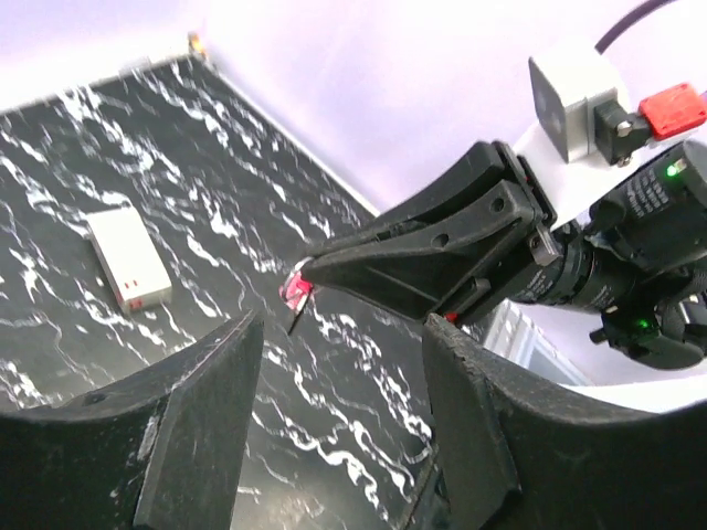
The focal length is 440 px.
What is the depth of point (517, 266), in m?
0.23
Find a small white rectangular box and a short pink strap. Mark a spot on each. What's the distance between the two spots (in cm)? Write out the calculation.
Small white rectangular box: pixel (129, 256), depth ≈ 48.0 cm
Short pink strap: pixel (296, 290), depth ≈ 26.2 cm
Gap across the image ≈ 21.2 cm
Depth gap = 48.0 − 26.2 = 21.8 cm
Total distance = √(gap across the image² + depth gap²) = √(21.2² + 21.8²) = 30.4 cm
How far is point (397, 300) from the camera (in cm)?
26.1
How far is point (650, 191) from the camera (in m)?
0.23
